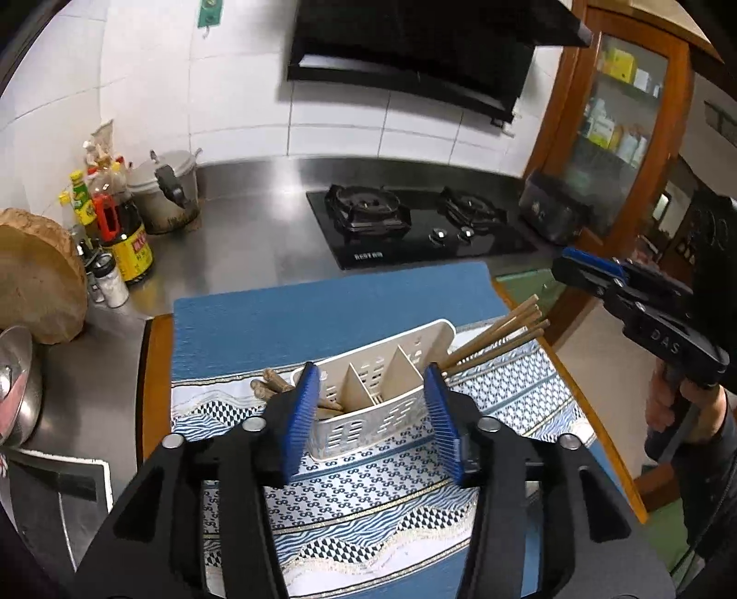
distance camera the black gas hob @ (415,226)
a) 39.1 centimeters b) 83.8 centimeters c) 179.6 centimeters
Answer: b)
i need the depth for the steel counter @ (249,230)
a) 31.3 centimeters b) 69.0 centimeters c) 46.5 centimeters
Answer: b)
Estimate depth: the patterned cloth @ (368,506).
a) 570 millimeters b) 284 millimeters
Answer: b)
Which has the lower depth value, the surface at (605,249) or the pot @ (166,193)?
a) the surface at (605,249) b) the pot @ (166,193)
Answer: b)
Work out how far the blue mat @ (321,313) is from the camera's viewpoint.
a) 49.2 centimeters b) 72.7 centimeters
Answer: a)
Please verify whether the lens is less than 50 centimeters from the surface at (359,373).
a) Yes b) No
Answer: a)
